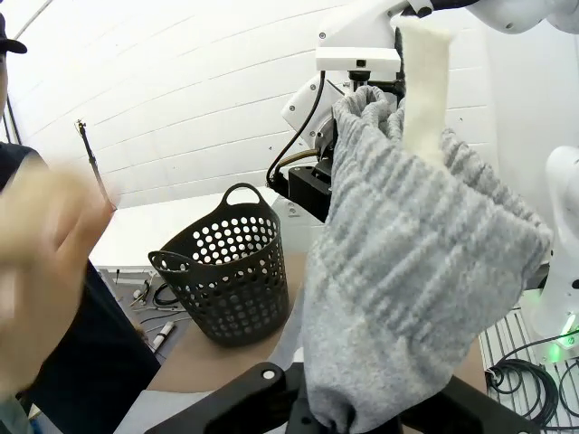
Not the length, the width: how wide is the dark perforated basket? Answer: My estimate is 20.2 centimetres.
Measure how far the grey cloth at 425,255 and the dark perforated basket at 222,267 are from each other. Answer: Somewhere around 44.2 centimetres.
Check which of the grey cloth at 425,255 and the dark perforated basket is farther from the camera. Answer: The more distant is the dark perforated basket.
